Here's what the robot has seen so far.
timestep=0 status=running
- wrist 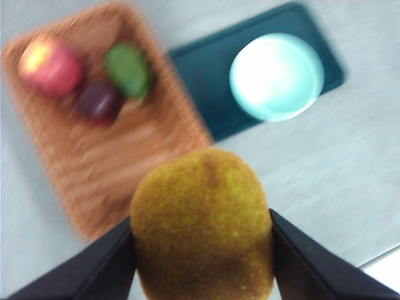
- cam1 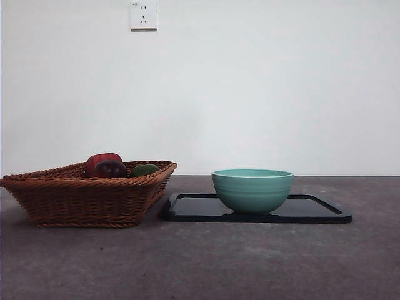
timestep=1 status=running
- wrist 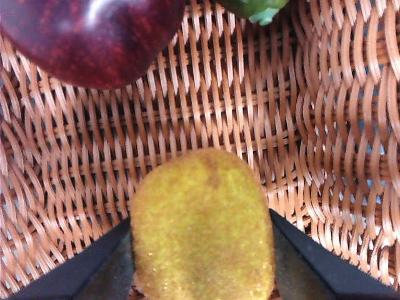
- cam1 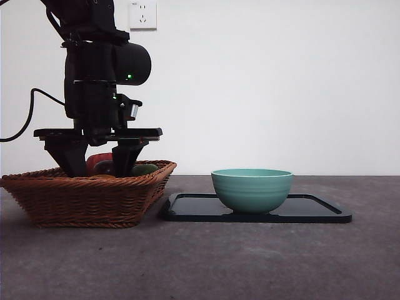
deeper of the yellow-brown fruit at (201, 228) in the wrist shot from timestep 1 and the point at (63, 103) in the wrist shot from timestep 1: point at (63, 103) in the wrist shot from timestep 1
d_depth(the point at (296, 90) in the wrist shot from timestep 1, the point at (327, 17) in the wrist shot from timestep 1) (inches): 0.9
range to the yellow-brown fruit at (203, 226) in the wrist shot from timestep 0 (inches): 3.5
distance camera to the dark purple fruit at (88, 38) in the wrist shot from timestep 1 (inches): 3.2
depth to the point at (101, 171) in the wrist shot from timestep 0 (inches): 16.0
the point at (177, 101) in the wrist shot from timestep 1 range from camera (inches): 5.5
